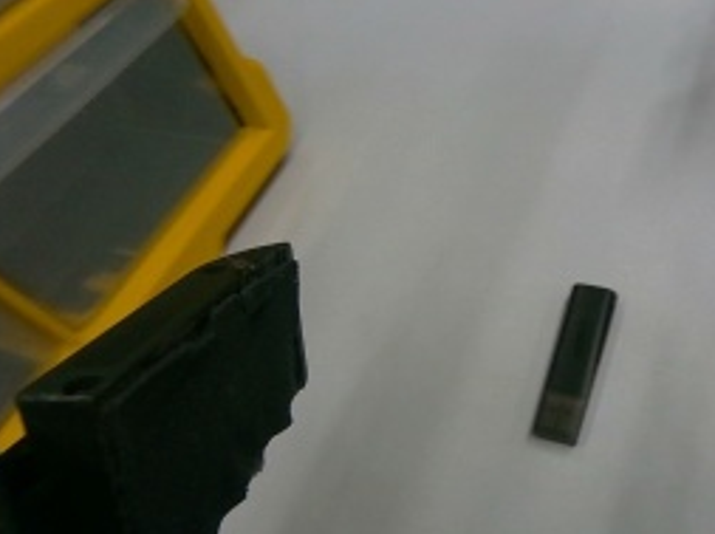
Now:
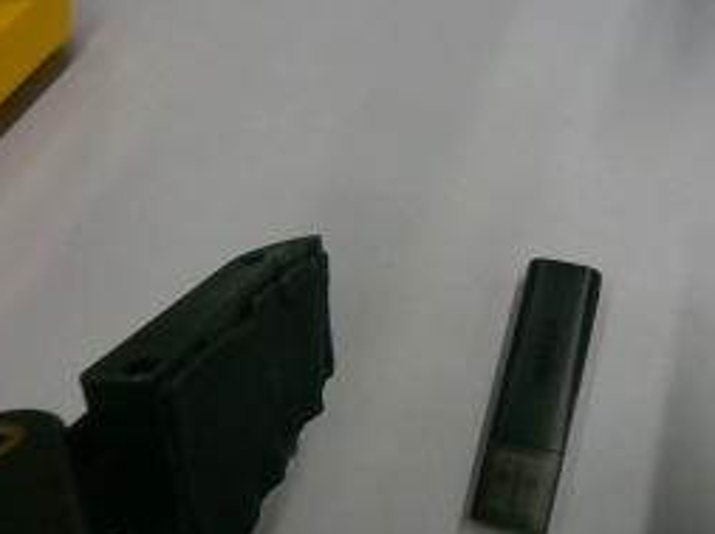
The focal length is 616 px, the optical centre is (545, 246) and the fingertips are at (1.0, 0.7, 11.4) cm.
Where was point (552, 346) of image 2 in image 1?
[583, 336]
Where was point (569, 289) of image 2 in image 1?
[596, 302]
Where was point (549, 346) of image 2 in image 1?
[582, 335]
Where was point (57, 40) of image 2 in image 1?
[281, 153]
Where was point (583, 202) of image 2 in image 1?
[610, 248]
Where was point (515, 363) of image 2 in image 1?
[561, 347]
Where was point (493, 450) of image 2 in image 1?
[546, 396]
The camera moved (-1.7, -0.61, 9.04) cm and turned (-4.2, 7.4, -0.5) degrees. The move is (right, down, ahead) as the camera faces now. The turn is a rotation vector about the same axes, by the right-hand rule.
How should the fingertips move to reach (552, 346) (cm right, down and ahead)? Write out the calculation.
Same point in image 1: (583, 336)
Lens distortion: small
With the camera's turn undone = (583, 336) rotated by (4.2, -7.4, 0.5) degrees = (503, 290)
Disparity in y = 290 - 346 = -56 px
Pixels from centre = 290 - 246 = 44 px
Depth = (focal length * move down - pixels from centre * move ahead) / disparity = (616 * (-0.61) - 44 * 9.04) / (-56) = (-375.76 - 397.76) / (-56) = -773.52 / (-56) = 13.8 cm
Right of the camera = (x - centre x) * depth / focal length = (552 - 545) * 13.8 / 616 = 0.2 cm
Down from the camera = (y - centre y) * depth / focal length = (346 - 246) * 13.8 / 616 = 2.2 cm
Offset = (right, down, depth) - fingertips = (0.2, 2.2, 13.8) - (1.0, 0.7, 11.4) = (-0.8, 1.5, 2.4) cm
If I closed now, would that point be between the fingertips? no
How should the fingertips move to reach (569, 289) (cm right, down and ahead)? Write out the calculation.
Same point in image 1: (596, 302)
Lens distortion: small
With the camera's turn undone = (596, 302) rotated by (4.2, -7.4, 0.5) degrees = (516, 257)
Disparity in x = 516 - 569 = -53 px
Pixels from centre = 516 - 545 = -29 px
Depth = (focal length * move right - pixels from centre * move ahead) / disparity = (616 * (-1.7) - (-29) * 9.04) / (-53) = (-1047.2 - (-262.16)) / (-53) = -785.04 / (-53) = 14.8 cm
Right of the camera = (x - centre x) * depth / focal length = (569 - 545) * 14.8 / 616 = 0.6 cm
Down from the camera = (y - centre y) * depth / focal length = (289 - 246) * 14.8 / 616 = 1.0 cm
Offset = (right, down, depth) - fingertips = (0.6, 1.0, 14.8) - (1.0, 0.7, 11.4) = (-0.4, 0.3, 3.4) cm
If I closed now, would that point be between the fingertips? no
